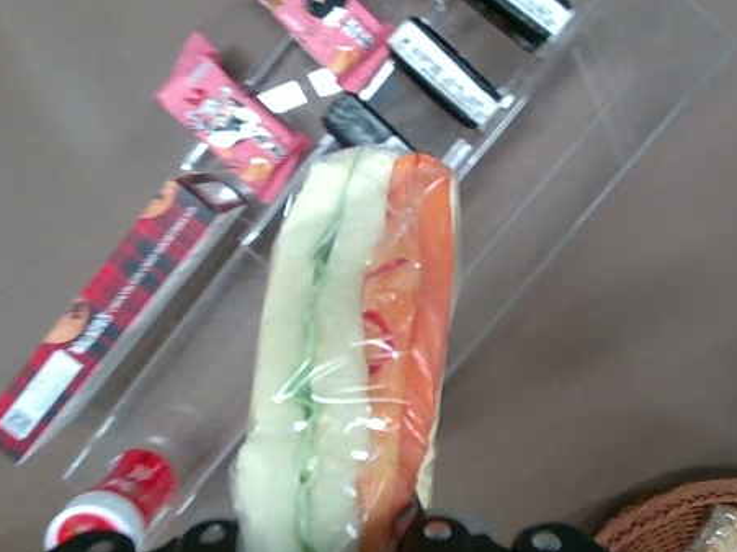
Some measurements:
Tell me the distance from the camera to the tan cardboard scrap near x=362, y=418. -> No tan cardboard scrap in view, so I can't say.
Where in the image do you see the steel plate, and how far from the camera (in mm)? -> This image doesn't seem to have a steel plate in it.
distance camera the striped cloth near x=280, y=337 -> I can't answer that: there isn't a striped cloth in the photo.
Does this frame include the wrapped sandwich? -> yes
